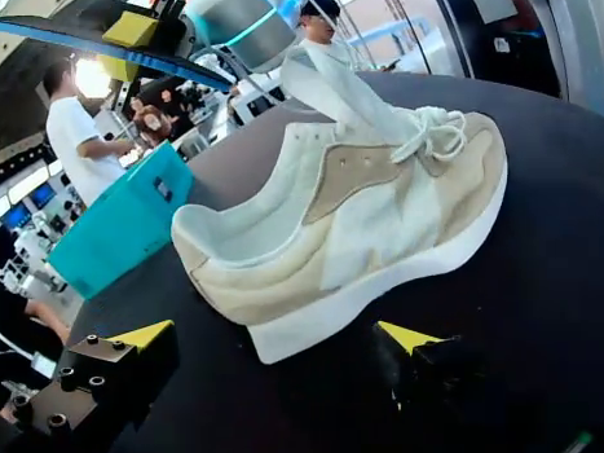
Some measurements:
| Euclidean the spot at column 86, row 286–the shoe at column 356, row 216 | 59 cm |
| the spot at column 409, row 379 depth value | 7 cm |
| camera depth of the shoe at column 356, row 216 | 15 cm |
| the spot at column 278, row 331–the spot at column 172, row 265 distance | 28 cm |
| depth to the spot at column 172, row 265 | 38 cm |
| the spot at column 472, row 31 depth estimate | 120 cm |
